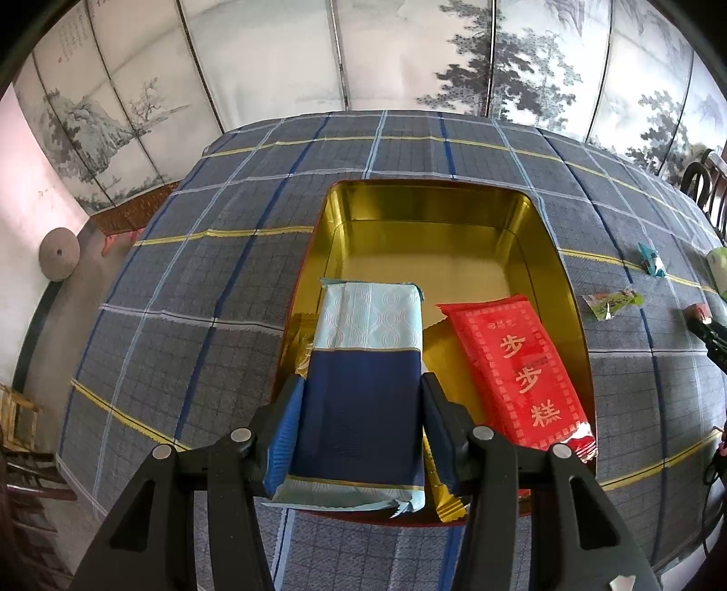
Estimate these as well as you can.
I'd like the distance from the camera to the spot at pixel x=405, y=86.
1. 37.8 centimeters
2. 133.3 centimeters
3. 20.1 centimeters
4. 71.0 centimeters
4
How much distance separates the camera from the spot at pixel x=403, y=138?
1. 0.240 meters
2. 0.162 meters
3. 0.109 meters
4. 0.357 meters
4
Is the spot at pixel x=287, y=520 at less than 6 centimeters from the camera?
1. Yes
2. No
2
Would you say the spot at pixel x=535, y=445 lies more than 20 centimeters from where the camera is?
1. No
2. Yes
1
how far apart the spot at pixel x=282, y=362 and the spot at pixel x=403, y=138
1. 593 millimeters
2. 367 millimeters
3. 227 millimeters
2
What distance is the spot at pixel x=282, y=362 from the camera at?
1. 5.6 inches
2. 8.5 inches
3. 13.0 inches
1
